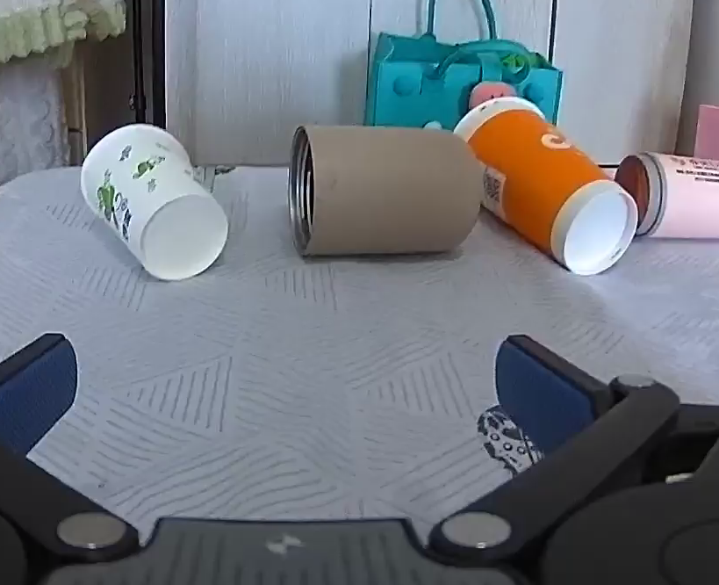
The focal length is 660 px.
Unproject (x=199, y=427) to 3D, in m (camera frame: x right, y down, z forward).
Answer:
(-0.060, 0.053, 0.242)

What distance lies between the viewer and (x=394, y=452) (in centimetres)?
24.2

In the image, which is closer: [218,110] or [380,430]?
[380,430]

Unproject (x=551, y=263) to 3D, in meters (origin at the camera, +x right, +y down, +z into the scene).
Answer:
(0.123, -0.015, 0.407)

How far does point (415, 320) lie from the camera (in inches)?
13.09

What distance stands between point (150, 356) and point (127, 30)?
3.655ft

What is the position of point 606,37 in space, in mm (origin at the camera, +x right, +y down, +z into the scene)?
(489, -469, 1132)

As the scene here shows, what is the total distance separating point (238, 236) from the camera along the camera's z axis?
15.76 inches

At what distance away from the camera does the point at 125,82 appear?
1231 mm

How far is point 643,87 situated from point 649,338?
1058 millimetres

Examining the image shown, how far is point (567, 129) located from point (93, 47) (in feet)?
3.083

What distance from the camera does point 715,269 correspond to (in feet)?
1.372

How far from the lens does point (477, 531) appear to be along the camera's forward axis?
0.214 ft

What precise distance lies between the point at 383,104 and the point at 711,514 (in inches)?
35.68

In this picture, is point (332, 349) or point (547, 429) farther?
point (332, 349)

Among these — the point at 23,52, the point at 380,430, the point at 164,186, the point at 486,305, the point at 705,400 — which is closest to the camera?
the point at 380,430

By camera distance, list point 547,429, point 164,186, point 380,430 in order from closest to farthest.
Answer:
point 547,429, point 380,430, point 164,186

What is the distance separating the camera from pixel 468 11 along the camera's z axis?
3.444 ft

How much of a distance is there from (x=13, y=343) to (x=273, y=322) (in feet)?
0.413

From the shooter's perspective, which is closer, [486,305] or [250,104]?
[486,305]

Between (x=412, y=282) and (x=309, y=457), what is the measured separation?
0.156 metres

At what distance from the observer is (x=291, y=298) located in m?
0.342

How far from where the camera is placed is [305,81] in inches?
41.82
